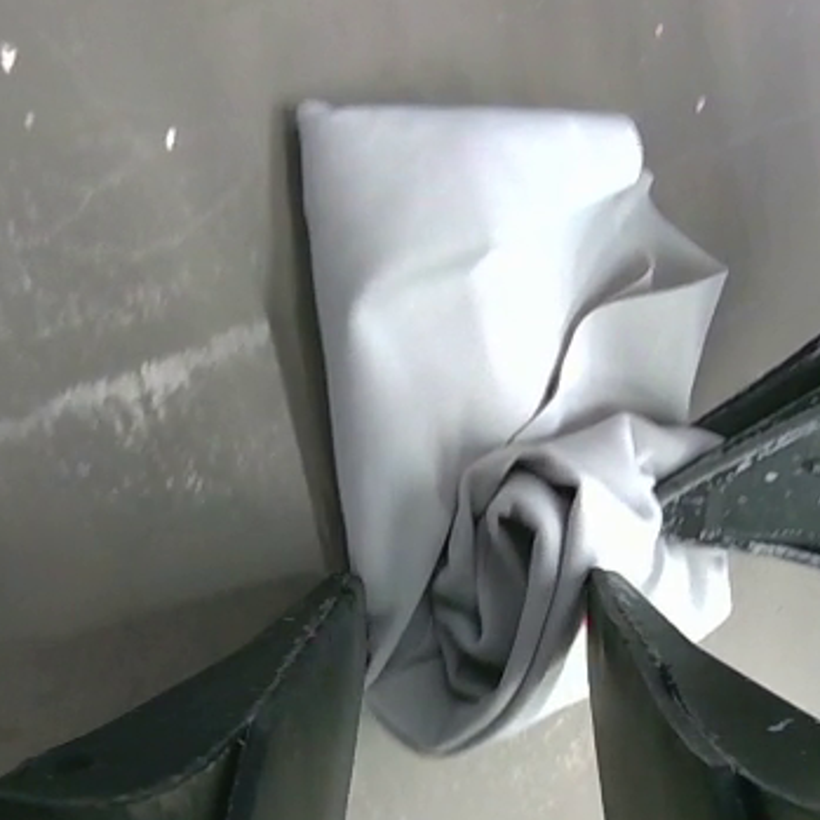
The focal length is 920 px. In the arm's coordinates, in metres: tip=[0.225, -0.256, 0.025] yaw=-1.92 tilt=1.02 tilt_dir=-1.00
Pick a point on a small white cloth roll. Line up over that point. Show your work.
Small white cloth roll: pixel (515, 308)
Where the gripper would land: (469, 594)
Gap right in the picture ≈ 0.012 m
Gap up in the picture ≈ 0.046 m
Picture right, in the arm's axes = (cos(yaw), sin(yaw)) = (cos(-1.92), sin(-1.92)) = (-0.342, -0.940)
Picture up, in the arm's axes = (-sin(yaw), cos(yaw)) = (0.940, -0.342)
Move = gap right × picture right + gap up × picture up = 0.012 × (-0.342, -0.940) + 0.046 × (0.940, -0.342) = (0.039, -0.027) m
Goal = tip + move = (0.225, -0.256) + (0.039, -0.027) = (0.264, -0.283) m
Length of the move = √(0.039² + (-0.027)²) = 0.047 m
Lined up already (within 0.02 m)? 0.047 ≥ 0.02, so no
